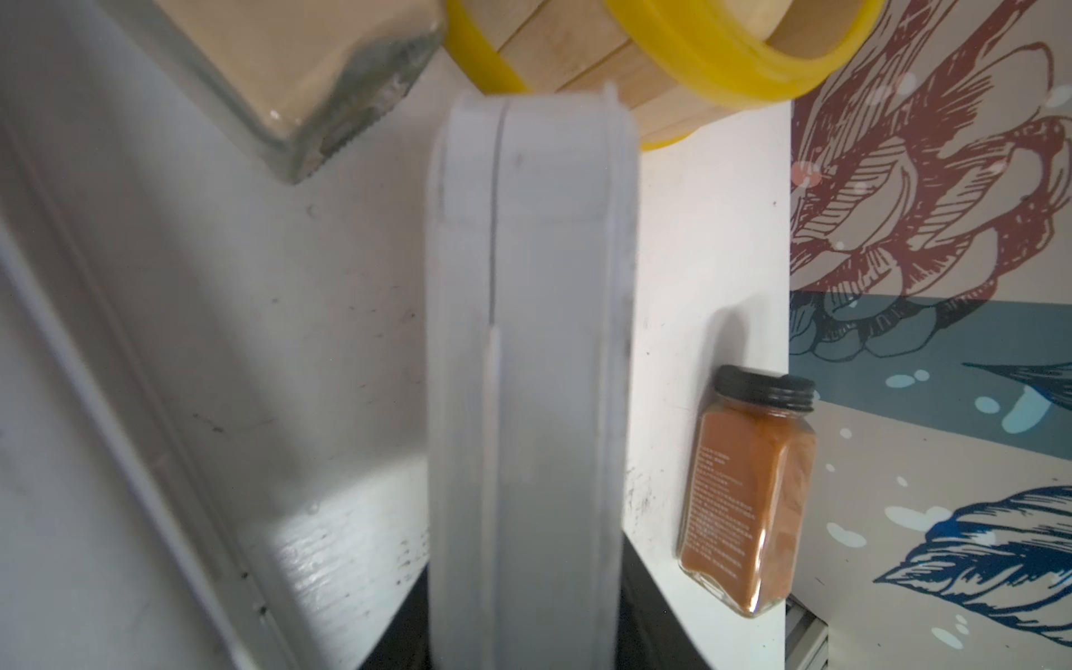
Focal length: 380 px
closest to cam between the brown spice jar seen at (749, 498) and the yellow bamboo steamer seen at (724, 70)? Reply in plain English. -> Comparing how far the brown spice jar seen at (749, 498) and the yellow bamboo steamer seen at (724, 70) are from the camera, the nearer is the yellow bamboo steamer.
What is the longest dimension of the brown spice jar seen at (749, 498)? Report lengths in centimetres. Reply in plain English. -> The length of the brown spice jar seen at (749, 498) is about 10.8 cm.
